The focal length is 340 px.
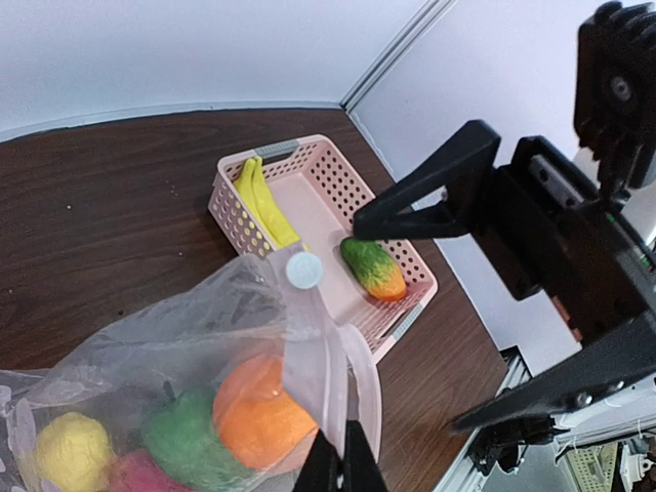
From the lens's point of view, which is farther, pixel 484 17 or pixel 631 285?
pixel 484 17

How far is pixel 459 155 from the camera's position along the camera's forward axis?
0.138m

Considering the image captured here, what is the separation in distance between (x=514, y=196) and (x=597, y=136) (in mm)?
62

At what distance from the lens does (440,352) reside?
558mm

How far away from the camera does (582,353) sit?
8.6cm

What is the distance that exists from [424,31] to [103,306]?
764 millimetres

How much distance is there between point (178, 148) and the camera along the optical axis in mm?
452

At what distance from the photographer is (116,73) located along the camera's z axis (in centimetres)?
36.8

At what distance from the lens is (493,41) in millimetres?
545

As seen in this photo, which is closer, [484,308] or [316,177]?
[316,177]

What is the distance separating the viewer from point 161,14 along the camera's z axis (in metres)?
0.334

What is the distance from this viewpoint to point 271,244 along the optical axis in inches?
14.83

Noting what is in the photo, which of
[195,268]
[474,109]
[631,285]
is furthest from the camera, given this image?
[474,109]

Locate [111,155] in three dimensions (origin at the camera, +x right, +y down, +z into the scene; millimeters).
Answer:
(-302, -136, 382)

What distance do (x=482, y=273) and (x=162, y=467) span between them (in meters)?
0.701

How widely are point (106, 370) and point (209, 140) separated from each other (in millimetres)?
375

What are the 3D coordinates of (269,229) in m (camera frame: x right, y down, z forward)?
(-0.088, -0.036, 0.443)

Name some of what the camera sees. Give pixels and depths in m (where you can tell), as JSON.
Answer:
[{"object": "red-pink fruit", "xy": [138, 477], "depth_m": 0.193}, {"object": "round orange fruit", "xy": [261, 410]}, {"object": "clear crinkly zip-top bag", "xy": [205, 338]}, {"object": "round yellow toy", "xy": [70, 451], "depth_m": 0.176}, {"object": "green toy pepper", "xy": [185, 436], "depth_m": 0.196}]
